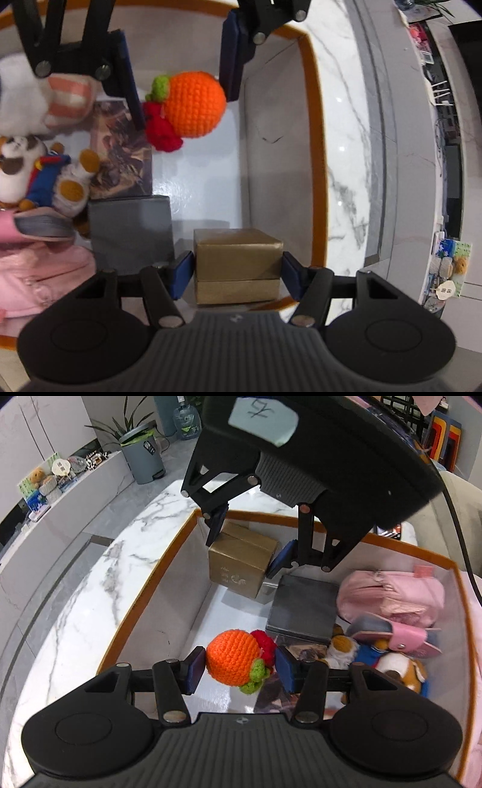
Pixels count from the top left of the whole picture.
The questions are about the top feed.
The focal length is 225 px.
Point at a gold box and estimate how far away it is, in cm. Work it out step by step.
Position in the image: (238, 256)
Endpoints: (195, 267), (280, 266)
Span in pixels = √((280 − 195)² + (267 − 266)²) = 85 px
True span ≈ 5.0 cm
Distance = focal length × true span ÷ span in pixels = 225 × 5.0 ÷ 85 = 13.2 cm
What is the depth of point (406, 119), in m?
1.152
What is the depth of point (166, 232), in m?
0.180
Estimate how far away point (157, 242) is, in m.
0.177
